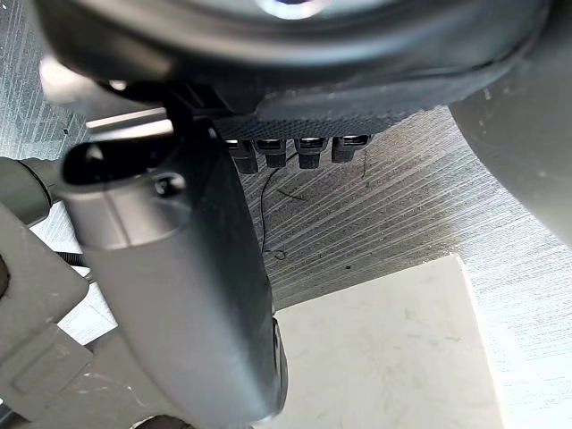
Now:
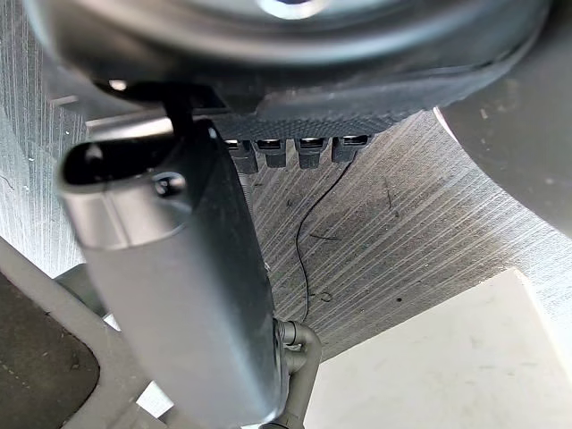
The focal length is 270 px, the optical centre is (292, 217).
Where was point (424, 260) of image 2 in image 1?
[381, 234]
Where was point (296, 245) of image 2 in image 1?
[260, 198]
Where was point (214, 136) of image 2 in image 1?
on the gripper
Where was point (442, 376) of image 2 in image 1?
[373, 339]
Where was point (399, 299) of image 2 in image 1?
[347, 267]
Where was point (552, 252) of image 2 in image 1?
[493, 246]
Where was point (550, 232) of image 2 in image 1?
[497, 228]
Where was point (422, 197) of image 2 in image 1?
[395, 171]
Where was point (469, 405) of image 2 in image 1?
[393, 366]
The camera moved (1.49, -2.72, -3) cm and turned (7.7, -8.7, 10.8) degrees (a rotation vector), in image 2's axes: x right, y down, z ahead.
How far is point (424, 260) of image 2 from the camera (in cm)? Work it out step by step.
Match in image 1: (381, 234)
Lens distortion: small
Corrected for the turn = (381, 234) rotated by (-7.7, 8.7, -10.8) degrees = (436, 251)
Disparity in x = 436 - 424 = 12 px
Pixels from centre = 436 - 292 = 144 px
Depth = (focal length * move right - pixels from centre * move ahead) / disparity = (270 * 1.49 - 144 * (-3)) / 12 = (402.3 - (-432)) / 12 = 834.3 / 12 = 69.5 cm
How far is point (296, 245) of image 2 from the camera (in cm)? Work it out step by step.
Match in image 1: (260, 198)
Lens distortion: small
Corrected for the turn = (260, 198) rotated by (-7.7, 8.7, -10.8) degrees = (301, 237)
Disparity in y = 237 - 245 = -8 px, too small to triangulate
Depth ≈ 78.7 cm
